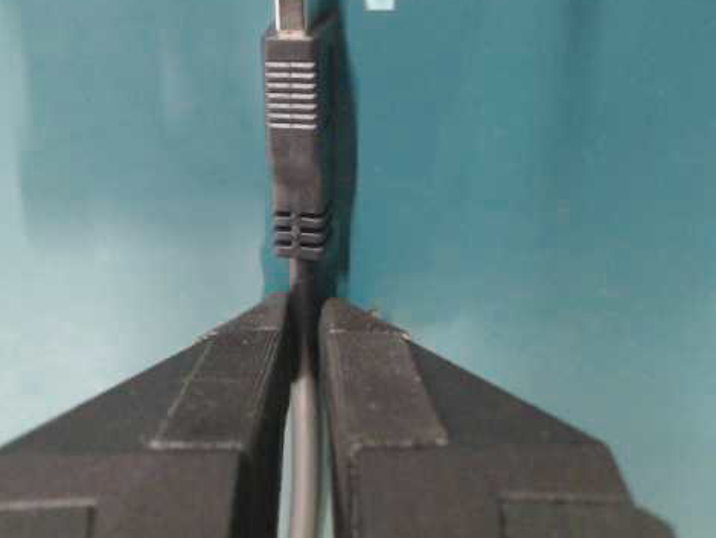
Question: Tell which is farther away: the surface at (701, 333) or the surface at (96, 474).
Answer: the surface at (701, 333)

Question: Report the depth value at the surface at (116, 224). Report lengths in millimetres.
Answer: approx. 156 mm

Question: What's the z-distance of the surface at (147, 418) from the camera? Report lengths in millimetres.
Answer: approx. 94 mm

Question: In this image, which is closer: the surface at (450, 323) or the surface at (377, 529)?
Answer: the surface at (377, 529)

